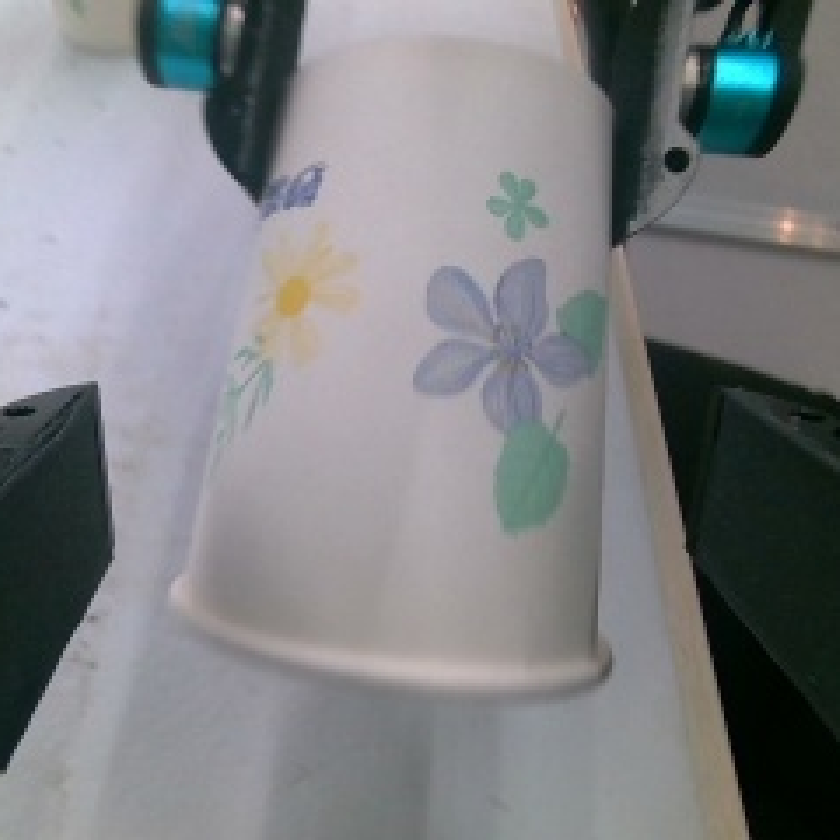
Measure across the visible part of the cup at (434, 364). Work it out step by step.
Actual span ≈ 5.1 cm
Endpoints: (231, 363), (605, 366)
Span in the image = sqrt((605 - 231)^2 + (366 - 363)^2) = 374 px
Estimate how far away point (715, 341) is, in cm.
90.6
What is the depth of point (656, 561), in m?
0.201
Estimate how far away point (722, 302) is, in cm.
94.6
